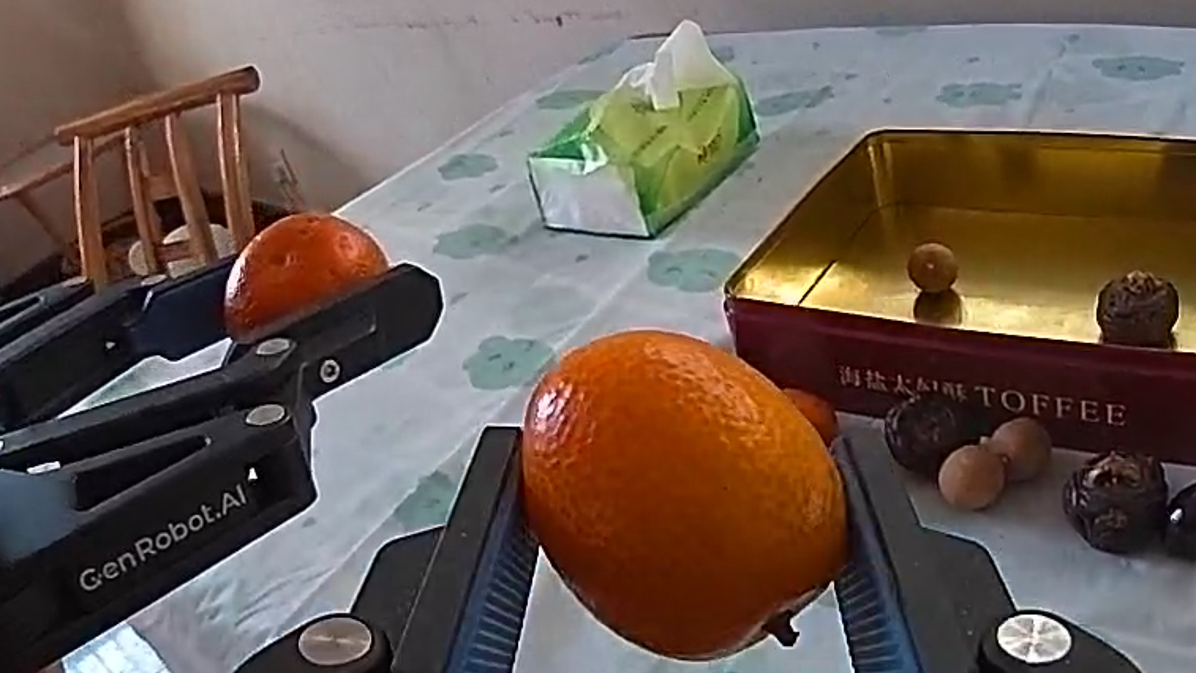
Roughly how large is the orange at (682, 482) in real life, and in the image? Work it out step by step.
True size ≈ 3.2 cm
Opposite edges: (577, 594), (773, 386)
Apparent size = sqrt((773 - 577)^2 + (594 - 386)^2) = 286 px
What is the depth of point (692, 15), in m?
1.182
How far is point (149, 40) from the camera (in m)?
2.480
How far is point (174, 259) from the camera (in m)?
1.363
